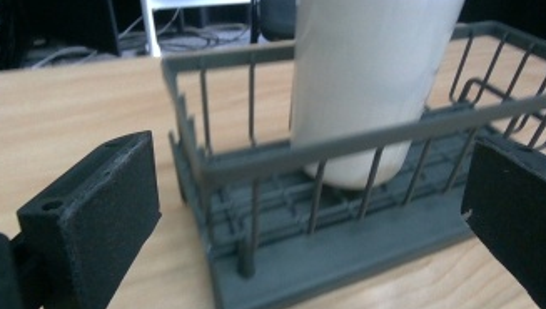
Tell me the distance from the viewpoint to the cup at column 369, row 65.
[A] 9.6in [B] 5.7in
[B] 5.7in
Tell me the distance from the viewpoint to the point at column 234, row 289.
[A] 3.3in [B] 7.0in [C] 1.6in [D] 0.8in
[B] 7.0in
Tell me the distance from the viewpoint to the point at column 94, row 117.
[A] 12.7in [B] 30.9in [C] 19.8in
[A] 12.7in
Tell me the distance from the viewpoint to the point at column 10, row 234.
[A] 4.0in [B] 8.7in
[B] 8.7in
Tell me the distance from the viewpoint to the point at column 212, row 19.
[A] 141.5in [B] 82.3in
[B] 82.3in
